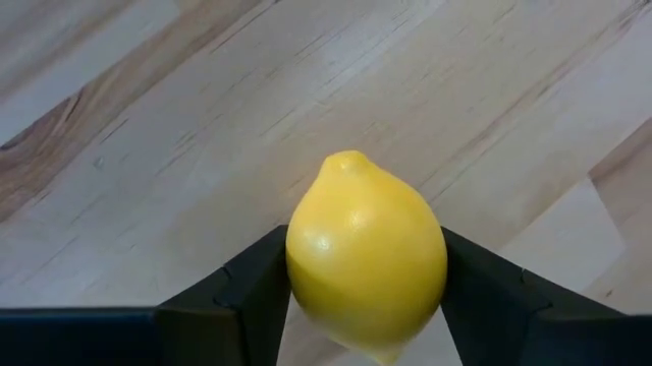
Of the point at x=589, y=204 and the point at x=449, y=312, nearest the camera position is the point at x=449, y=312.
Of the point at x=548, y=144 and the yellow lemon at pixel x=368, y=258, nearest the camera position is the yellow lemon at pixel x=368, y=258.
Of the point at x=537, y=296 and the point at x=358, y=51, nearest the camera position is the point at x=537, y=296.
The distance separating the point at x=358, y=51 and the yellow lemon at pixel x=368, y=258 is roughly 7 cm.
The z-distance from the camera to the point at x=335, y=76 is 10 cm.
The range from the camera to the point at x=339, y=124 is 11 cm.
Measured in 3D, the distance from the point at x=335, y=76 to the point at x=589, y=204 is 12 cm.
